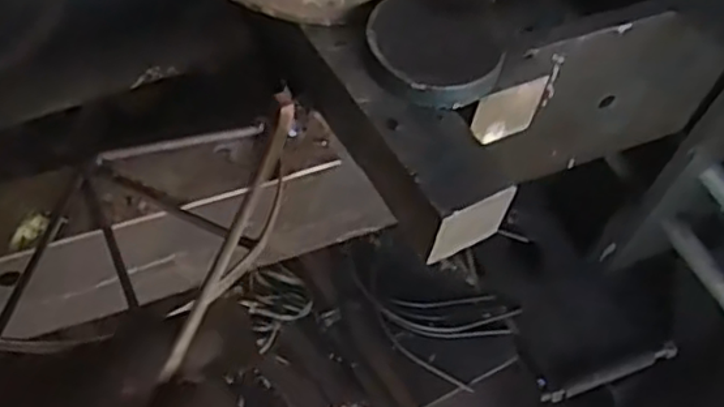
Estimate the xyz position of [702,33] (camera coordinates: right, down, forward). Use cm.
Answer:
(26.1, -13.0, 63.4)

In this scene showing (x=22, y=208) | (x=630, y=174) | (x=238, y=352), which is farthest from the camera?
(x=238, y=352)

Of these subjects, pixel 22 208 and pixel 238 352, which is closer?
pixel 22 208

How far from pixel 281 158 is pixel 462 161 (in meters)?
0.11

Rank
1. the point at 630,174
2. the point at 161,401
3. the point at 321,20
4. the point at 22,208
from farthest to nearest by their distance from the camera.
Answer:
the point at 630,174 > the point at 321,20 > the point at 22,208 > the point at 161,401

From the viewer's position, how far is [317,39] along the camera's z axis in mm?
482

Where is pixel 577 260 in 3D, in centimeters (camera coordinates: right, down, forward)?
(29.3, 7.8, 111.1)

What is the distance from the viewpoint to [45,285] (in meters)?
0.56

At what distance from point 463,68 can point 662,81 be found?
0.969 ft

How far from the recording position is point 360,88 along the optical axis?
46.4cm

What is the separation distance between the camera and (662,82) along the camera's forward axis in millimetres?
680

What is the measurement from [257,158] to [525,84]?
164 mm

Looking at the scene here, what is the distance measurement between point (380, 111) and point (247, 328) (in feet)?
1.96

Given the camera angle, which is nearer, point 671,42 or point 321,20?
point 321,20

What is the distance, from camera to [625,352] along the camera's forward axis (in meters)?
1.08

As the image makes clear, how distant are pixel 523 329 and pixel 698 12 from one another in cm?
58.7

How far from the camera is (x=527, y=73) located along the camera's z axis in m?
0.48

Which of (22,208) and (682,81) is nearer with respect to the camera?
(22,208)

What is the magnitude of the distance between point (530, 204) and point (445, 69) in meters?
0.74

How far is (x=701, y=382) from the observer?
3.822 feet

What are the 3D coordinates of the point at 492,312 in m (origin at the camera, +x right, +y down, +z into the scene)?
(0.173, 0.145, 1.075)

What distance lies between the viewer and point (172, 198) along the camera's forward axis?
18.05 inches

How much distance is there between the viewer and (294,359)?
3.260 feet
